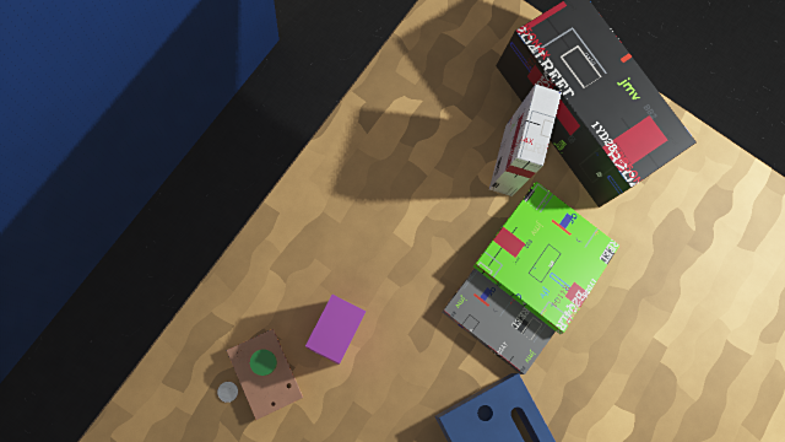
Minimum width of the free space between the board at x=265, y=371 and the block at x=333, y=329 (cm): 2.6 centimeters
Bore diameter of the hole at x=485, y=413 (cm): 1.8 centimeters
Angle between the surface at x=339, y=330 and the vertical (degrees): 90 degrees
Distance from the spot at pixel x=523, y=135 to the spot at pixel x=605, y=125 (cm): 11.5 centimeters
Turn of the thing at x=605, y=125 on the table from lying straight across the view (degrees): 56 degrees
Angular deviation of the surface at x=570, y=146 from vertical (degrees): 0 degrees
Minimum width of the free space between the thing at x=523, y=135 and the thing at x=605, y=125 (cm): 1.7 centimeters
